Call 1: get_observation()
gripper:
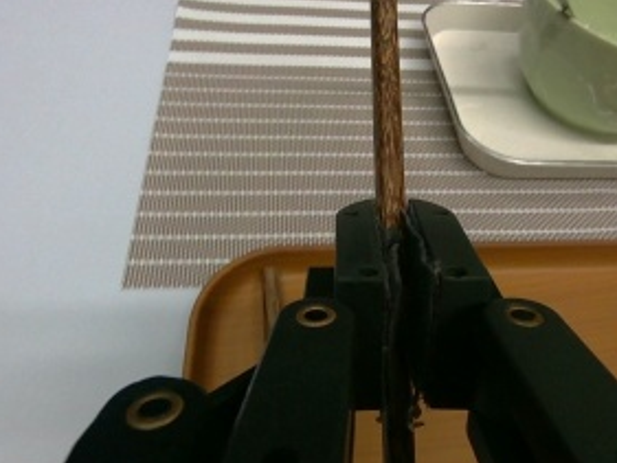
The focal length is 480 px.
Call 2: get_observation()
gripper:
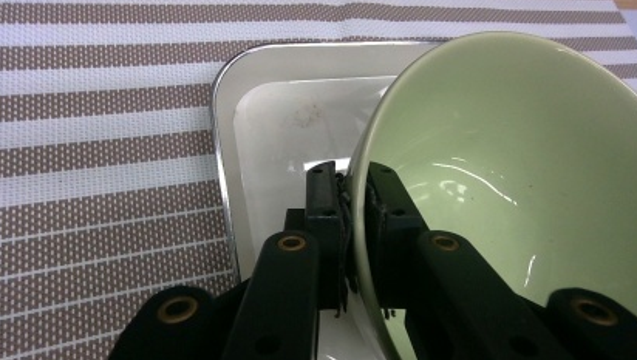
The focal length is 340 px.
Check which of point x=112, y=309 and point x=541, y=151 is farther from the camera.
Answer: point x=541, y=151
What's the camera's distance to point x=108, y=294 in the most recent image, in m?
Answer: 0.116
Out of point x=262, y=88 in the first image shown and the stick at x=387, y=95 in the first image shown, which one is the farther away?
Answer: point x=262, y=88 in the first image shown
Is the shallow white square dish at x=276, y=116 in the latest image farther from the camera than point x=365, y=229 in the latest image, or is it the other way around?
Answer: shallow white square dish at x=276, y=116 in the latest image
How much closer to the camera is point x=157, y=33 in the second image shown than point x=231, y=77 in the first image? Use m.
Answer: 0.126
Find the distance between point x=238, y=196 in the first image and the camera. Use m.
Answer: 0.227
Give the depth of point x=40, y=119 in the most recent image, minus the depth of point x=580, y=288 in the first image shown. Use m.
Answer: -0.069
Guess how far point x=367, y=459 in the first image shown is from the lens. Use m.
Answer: 0.157
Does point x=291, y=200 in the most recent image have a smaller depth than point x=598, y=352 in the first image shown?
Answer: Yes
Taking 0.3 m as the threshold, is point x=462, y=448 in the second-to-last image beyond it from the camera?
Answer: No
